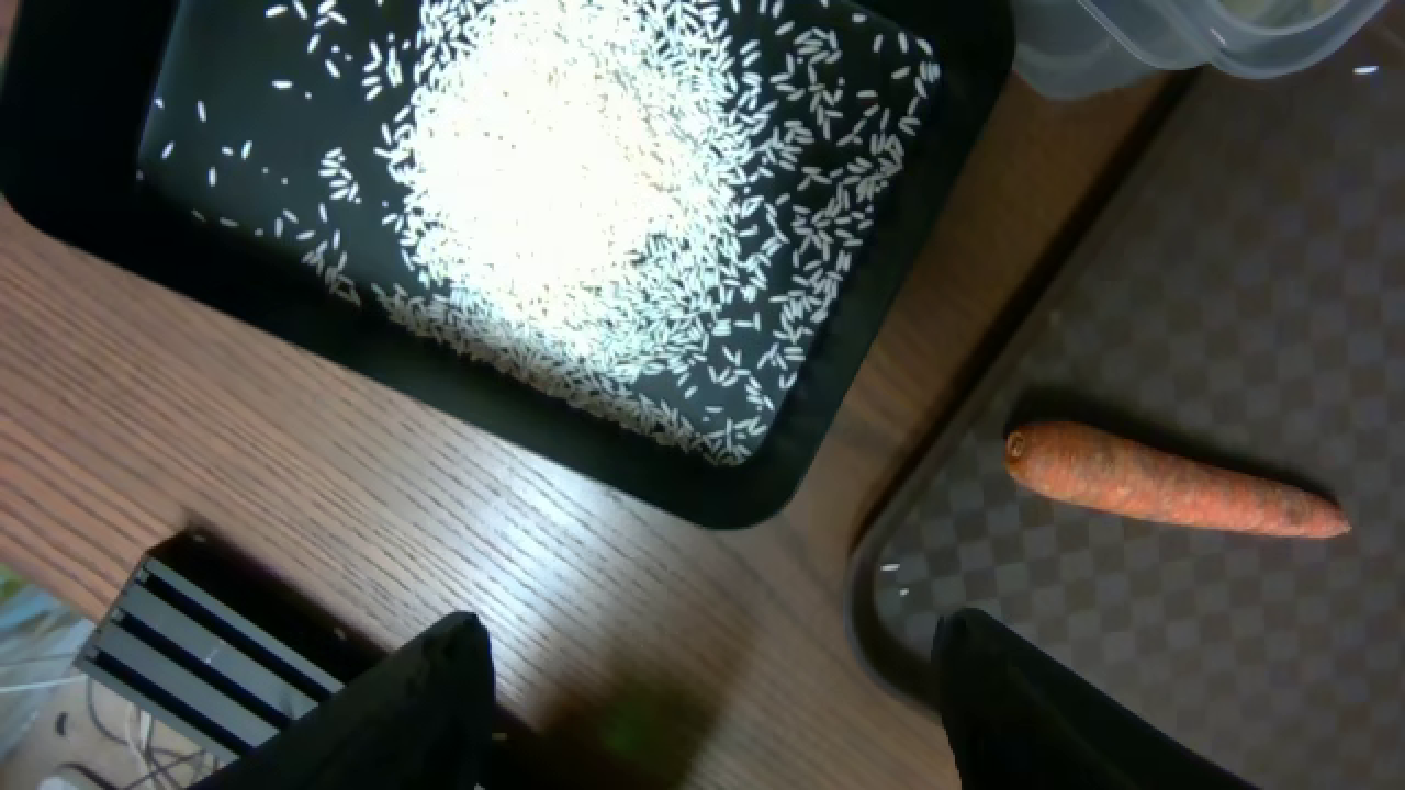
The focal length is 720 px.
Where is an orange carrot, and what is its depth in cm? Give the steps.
Pixel: (1070, 461)
Opposite edges: (1168, 523), (1184, 459)
Span in pixels = sqrt((1184 - 1168)**2 + (523 - 459)**2) = 66 px
Real span ~ 2.3 cm
Distance = focal length * real span / span in pixels = 720 * 2.3 / 66 = 25.1 cm
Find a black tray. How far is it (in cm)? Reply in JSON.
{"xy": [91, 47], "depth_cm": 22.6}
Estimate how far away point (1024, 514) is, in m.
0.270
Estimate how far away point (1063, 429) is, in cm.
24.4
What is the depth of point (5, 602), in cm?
28.9
